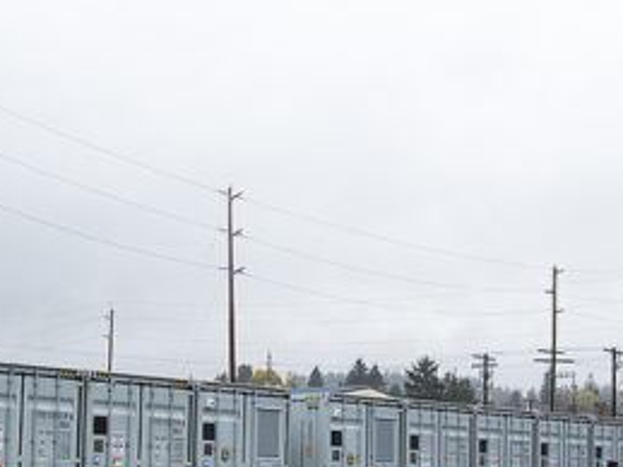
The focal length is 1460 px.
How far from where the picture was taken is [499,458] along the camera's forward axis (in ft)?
80.3

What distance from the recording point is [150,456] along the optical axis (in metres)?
18.8

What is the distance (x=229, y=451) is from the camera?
1992cm

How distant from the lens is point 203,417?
19577 millimetres

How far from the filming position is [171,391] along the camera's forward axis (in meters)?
19.2

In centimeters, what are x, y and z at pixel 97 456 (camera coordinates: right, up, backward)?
(-270, -281, -1811)

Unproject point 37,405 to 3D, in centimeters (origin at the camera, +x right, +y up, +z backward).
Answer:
(-334, -209, -1746)

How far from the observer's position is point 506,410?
2443cm

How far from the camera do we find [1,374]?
56.2ft

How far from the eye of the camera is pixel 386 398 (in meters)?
22.6

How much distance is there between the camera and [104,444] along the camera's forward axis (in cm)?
1822
